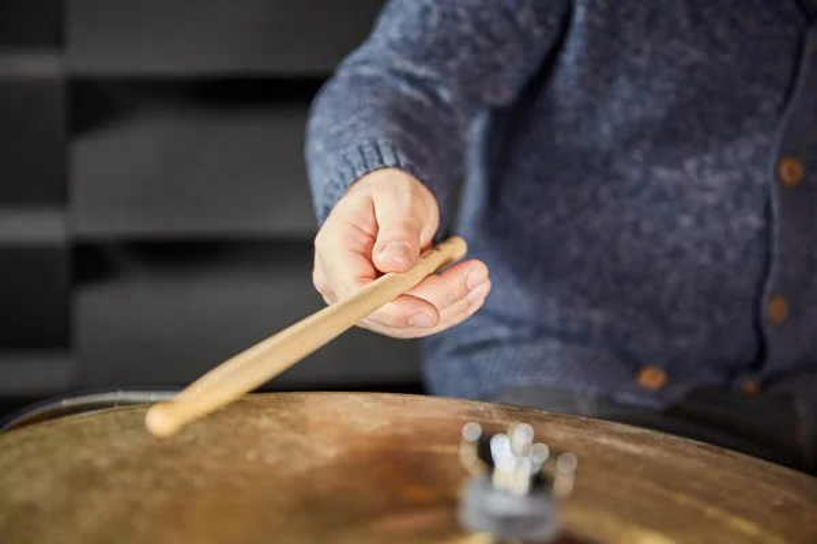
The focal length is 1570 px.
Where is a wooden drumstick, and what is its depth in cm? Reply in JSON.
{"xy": [292, 343], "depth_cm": 109.0}
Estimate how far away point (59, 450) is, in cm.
113.4
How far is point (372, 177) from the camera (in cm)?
139.8
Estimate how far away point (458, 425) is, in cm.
124.0
